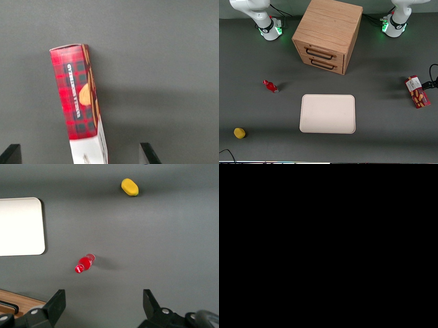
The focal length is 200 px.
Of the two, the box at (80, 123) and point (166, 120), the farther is point (166, 120).
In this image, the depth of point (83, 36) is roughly 342 mm.
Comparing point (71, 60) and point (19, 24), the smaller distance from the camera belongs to point (71, 60).
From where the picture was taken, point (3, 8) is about 327 mm away.
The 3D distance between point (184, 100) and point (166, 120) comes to 47 mm.
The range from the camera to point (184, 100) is 371 mm.
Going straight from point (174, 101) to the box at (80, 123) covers 188 mm.
